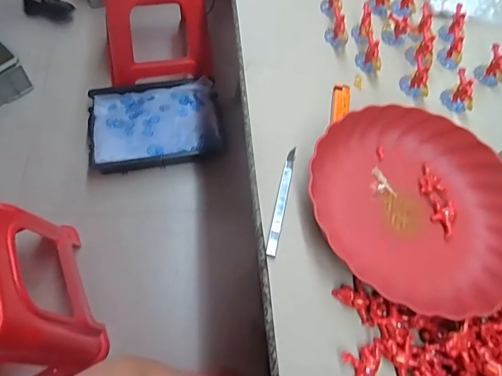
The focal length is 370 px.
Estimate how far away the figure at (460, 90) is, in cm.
52.3
